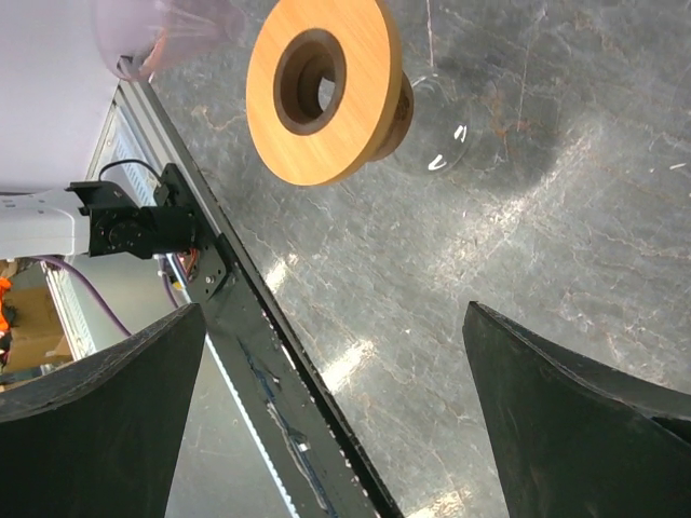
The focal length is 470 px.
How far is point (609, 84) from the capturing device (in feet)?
0.991

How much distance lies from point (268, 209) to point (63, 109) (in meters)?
0.460

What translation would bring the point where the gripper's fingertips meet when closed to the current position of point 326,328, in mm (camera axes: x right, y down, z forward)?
(-16, 54, 335)

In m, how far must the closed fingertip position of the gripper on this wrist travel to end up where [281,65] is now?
0.201

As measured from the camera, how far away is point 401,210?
41.4cm

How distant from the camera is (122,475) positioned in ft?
0.304

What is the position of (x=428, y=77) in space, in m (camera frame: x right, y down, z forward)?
(0.069, -0.151, 0.387)

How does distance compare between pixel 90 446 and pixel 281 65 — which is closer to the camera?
pixel 90 446

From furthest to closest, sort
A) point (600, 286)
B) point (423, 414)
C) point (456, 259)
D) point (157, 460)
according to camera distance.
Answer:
point (423, 414) → point (456, 259) → point (600, 286) → point (157, 460)

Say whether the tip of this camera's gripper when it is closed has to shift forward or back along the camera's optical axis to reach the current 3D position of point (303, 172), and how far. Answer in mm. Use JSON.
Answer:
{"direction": "forward", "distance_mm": 135}

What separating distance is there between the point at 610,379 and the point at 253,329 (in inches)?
19.93

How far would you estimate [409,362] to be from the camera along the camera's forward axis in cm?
41.9

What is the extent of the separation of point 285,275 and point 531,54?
0.320m

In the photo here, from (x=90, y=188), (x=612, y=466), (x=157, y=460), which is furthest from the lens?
(x=90, y=188)

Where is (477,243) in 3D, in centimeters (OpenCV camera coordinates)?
(10.4, -1.2, 36.9)

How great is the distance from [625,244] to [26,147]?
0.858 meters

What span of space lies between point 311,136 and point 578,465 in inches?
9.18

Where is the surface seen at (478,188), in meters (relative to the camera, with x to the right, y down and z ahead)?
(0.104, -0.055, 0.365)

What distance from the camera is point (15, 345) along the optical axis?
103.33 inches

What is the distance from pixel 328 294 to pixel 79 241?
277mm

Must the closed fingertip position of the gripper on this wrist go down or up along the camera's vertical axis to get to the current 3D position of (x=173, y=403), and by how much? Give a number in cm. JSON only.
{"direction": "down", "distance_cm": 2.0}

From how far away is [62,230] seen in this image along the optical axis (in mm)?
485

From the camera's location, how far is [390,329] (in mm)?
431

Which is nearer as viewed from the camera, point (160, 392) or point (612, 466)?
point (612, 466)

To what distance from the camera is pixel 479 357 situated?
0.444ft

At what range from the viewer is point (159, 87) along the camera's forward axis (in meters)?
0.672
